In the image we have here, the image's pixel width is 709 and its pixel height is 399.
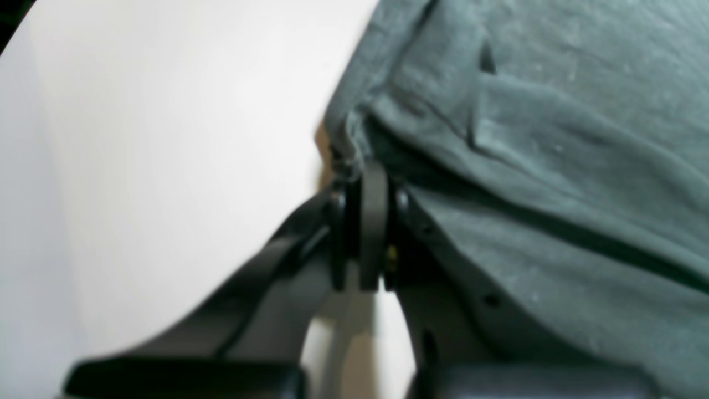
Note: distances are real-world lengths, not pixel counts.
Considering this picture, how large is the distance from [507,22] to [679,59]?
0.098 meters

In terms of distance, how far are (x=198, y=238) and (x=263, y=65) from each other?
81 mm

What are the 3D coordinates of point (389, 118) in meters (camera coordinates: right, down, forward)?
(0.013, -0.036, 0.131)

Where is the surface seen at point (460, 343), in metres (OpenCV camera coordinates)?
(0.021, 0.029, 0.062)

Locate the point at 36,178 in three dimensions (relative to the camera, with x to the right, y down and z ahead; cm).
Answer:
(-12.8, -0.9, 11.6)

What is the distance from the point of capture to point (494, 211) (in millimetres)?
132

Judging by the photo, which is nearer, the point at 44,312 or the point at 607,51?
the point at 44,312

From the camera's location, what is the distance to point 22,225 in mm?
112

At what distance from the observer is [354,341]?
115mm

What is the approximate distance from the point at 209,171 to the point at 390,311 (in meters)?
0.093

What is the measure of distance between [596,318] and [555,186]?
0.198 feet

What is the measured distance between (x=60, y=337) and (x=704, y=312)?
0.871ft

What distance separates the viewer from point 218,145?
126 millimetres

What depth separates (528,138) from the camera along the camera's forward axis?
13.9 cm

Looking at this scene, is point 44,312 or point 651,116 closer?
point 44,312

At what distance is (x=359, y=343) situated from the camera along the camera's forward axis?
11.5 cm

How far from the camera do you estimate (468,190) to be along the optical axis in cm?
13.3

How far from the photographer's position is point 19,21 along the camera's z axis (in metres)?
0.131

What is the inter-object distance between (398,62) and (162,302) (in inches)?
5.47

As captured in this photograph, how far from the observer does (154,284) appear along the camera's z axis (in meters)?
0.112
